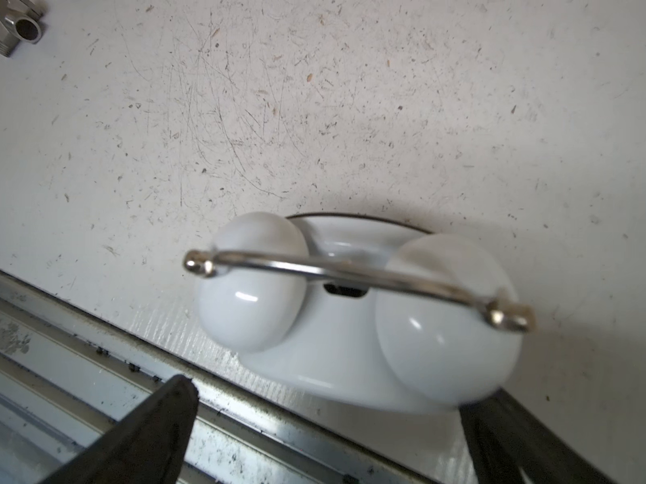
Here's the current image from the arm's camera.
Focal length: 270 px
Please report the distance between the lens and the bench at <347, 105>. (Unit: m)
Its depth is about 0.187 m.

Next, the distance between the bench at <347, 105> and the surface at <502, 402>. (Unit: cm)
~17.5 cm

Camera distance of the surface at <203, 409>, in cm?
It's about 16.0 cm away.

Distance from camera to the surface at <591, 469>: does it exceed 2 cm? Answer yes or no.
yes

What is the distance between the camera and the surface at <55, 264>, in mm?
200 mm.

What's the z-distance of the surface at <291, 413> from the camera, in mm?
153 mm or so.

